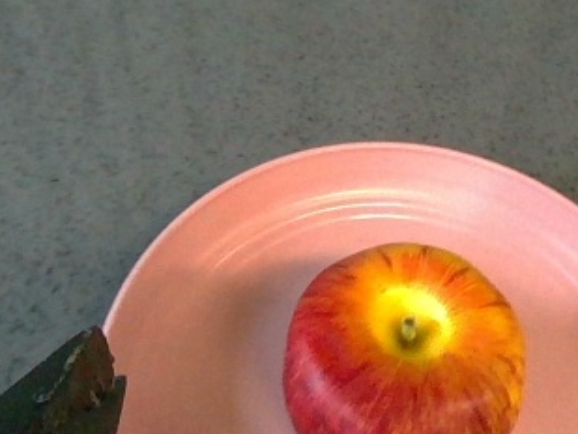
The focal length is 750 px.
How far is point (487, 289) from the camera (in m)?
0.204
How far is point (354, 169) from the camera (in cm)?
29.0
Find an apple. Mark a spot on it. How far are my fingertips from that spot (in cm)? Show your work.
Where the fingertips would meet: pixel (411, 338), depth ≈ 10.2 cm
Apple: pixel (406, 347), depth ≈ 19.3 cm
Forward = object depth − fingertip depth = 19.3 − 10.2 = 9.1 cm
Right of the fingertips ≈ 0.7 cm
Down from the fingertips ≈ 2.2 cm
Distance = √(forward² + right² + down²) = √(9.1² + 0.7² + 2.2²) = 9.4 cm
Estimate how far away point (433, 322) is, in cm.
19.8
